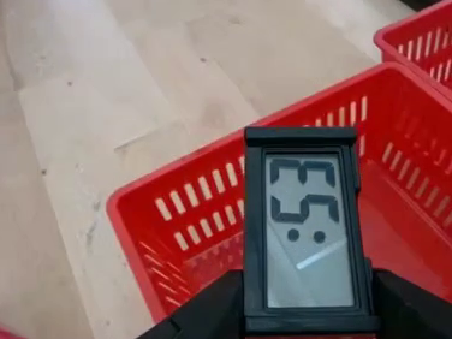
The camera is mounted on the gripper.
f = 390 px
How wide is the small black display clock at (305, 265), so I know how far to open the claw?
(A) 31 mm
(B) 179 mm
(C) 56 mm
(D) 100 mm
A

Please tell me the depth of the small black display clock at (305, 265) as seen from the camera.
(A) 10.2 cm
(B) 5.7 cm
A

